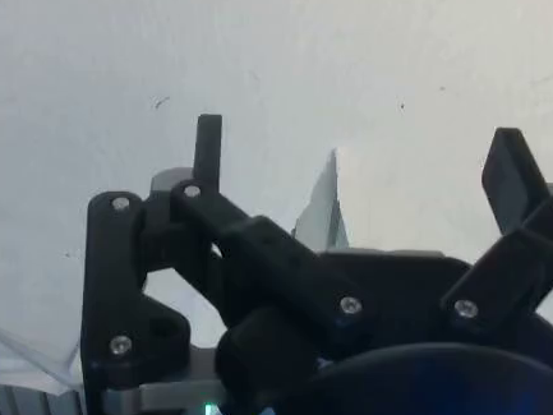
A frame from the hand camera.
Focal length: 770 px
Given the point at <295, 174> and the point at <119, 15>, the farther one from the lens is the point at <295, 174>.
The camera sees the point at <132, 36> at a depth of fifty-nine centimetres.
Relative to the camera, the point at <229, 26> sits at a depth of fifty-eight centimetres.
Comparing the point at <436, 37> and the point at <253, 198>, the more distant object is the point at <253, 198>.
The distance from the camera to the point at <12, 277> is seventy-eight centimetres.
